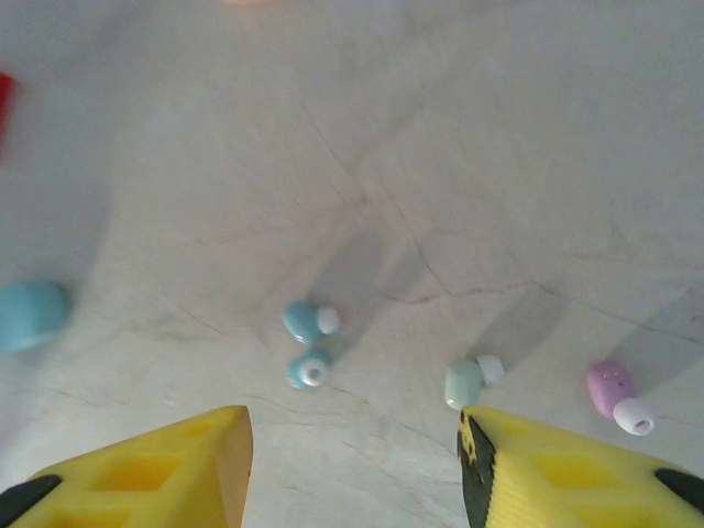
With columns numbered from the left edge, is the column shift that would bring the mint earbud seen at (466, 384) to the centre positive or negative?
Negative.

If the mint earbud seen at (466, 384) is tapped gently on its left side as the camera sees it, so it shifts a bit, are the pink earbud seen at (614, 394) and the mint earbud seen at (466, 384) further apart or closer together afterwards?
Closer together.

